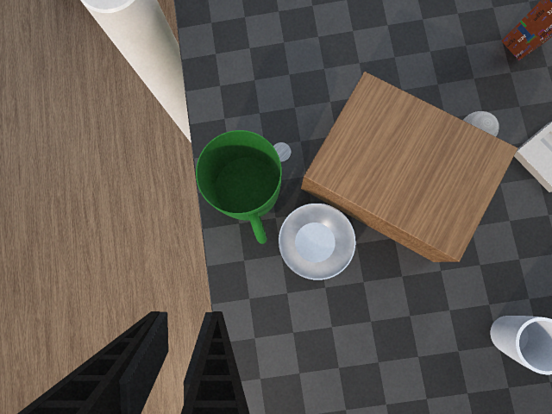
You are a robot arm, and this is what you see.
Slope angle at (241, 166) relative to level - 0 deg
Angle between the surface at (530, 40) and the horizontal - 90 deg
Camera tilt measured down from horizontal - 81 deg
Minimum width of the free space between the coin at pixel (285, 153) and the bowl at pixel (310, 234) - 6.7cm
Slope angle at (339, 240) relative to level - 43 deg
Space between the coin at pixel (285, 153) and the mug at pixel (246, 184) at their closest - 1.0cm
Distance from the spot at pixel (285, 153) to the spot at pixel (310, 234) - 10.3cm
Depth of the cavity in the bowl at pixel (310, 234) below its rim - 2.6cm
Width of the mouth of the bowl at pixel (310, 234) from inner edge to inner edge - 8.2cm
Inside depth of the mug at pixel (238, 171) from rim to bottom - 8.2cm
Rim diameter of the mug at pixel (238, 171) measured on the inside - 8.3cm
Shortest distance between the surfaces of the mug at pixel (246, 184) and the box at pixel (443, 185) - 2.3cm
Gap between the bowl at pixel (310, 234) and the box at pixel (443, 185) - 0.6cm
